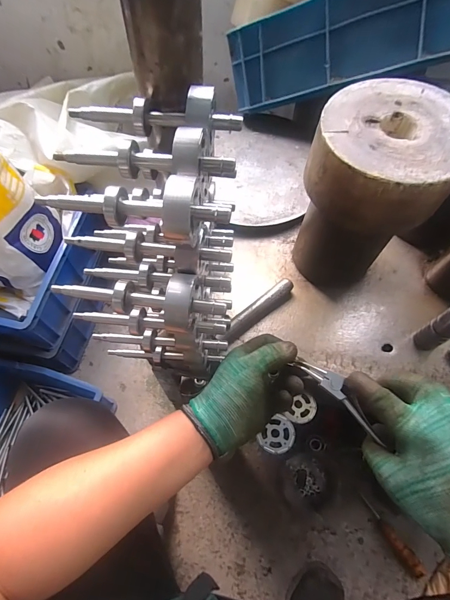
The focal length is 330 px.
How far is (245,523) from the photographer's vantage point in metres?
0.741

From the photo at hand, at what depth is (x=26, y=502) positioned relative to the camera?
27.8 centimetres

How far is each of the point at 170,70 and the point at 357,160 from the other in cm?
18.4

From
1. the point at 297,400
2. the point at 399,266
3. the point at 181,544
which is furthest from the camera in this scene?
the point at 181,544

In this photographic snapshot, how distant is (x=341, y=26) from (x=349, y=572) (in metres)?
1.008

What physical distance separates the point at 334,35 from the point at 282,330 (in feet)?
1.477

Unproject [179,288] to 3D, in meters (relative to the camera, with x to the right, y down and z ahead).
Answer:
(-0.039, -0.007, 0.268)

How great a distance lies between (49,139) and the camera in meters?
0.735

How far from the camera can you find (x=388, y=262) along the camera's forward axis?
542 mm

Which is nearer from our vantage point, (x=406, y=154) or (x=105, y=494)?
(x=105, y=494)

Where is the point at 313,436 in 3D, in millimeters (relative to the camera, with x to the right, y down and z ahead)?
(210, 339, 801)

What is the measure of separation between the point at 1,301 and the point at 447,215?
0.902m

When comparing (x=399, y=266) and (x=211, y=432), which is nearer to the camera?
(x=211, y=432)

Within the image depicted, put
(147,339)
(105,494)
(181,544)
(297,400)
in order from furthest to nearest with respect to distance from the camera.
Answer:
(181,544)
(297,400)
(147,339)
(105,494)

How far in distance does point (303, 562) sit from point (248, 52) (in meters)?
0.997

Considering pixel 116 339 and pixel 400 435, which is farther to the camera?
pixel 116 339

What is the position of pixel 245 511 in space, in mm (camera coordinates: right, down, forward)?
(45, 508, 753)

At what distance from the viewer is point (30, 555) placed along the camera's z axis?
259 mm

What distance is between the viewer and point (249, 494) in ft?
2.518

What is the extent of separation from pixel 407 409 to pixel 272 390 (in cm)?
13.3

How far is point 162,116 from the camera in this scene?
1.040ft

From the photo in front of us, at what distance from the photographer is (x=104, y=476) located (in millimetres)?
299

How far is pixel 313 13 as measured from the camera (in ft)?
1.760
